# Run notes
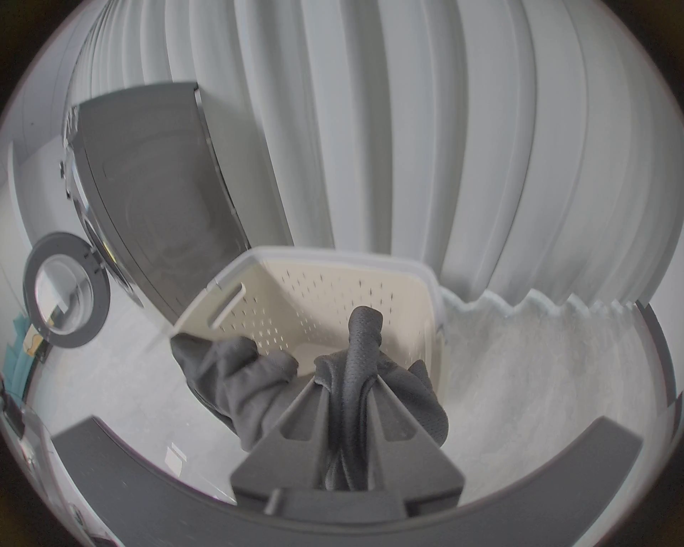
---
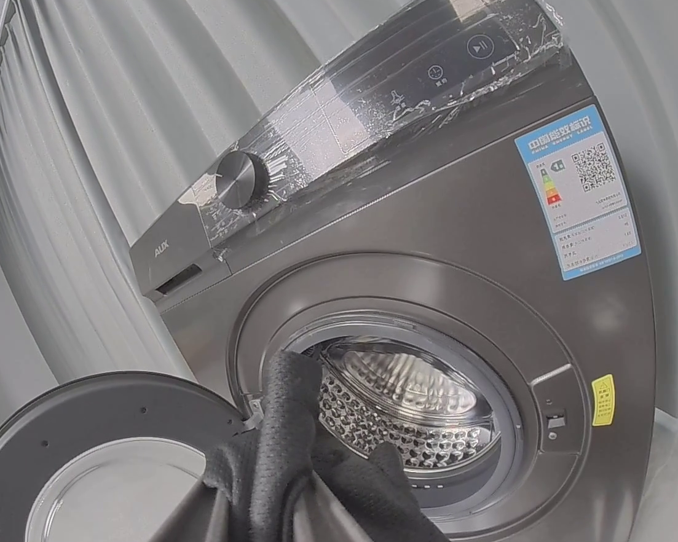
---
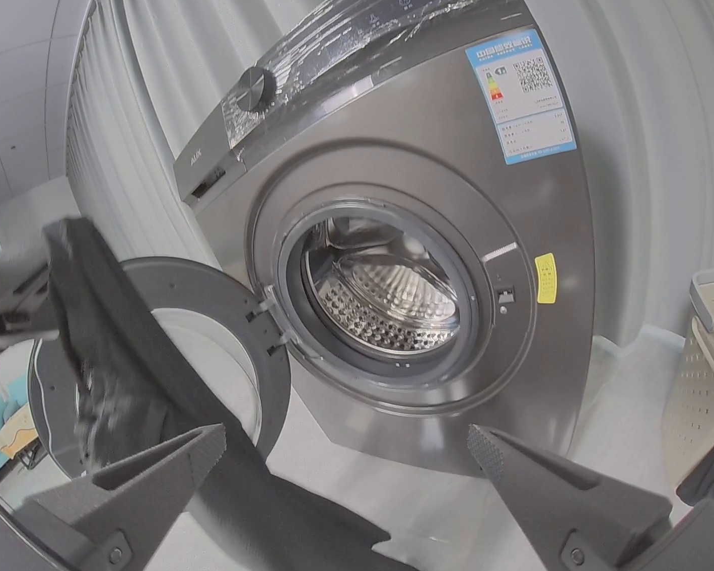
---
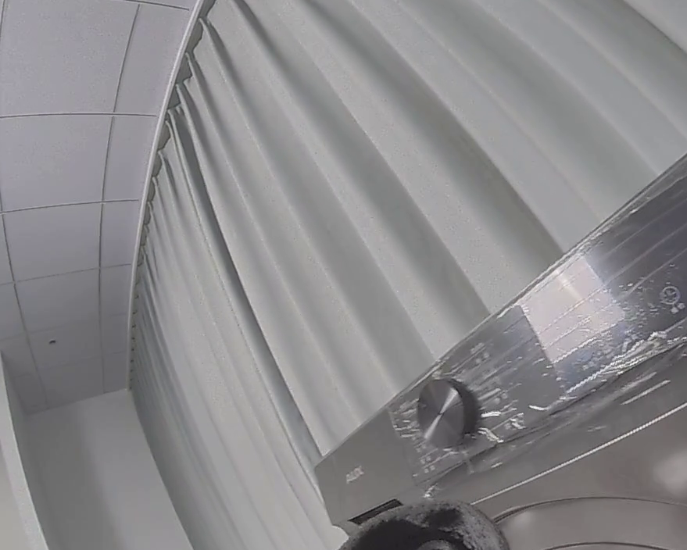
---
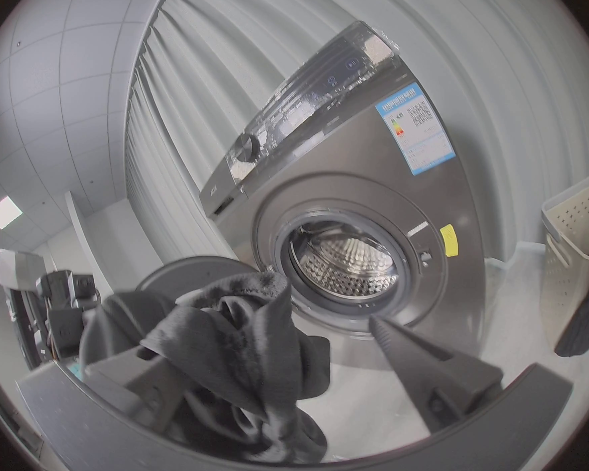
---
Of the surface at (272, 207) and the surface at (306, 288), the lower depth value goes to the surface at (272, 207).
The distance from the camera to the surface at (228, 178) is 39cm.
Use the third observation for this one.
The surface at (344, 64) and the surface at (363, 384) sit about 49cm from each other.
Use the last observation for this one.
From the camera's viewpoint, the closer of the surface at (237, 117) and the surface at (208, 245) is the surface at (237, 117).
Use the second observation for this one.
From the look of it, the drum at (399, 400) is 64cm from the camera.
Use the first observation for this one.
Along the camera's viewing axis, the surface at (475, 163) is 33cm out.
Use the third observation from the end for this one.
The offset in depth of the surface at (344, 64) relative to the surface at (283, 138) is -8cm.
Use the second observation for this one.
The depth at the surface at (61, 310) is 176cm.
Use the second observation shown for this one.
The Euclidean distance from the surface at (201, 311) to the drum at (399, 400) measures 44cm.
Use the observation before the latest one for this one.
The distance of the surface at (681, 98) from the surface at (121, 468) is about 465cm.
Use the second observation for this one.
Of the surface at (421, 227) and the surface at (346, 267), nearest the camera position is the surface at (421, 227).
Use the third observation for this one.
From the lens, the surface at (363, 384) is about 48cm away.
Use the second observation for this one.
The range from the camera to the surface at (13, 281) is 237cm.
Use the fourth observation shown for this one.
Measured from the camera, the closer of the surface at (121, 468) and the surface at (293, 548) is the surface at (293, 548).
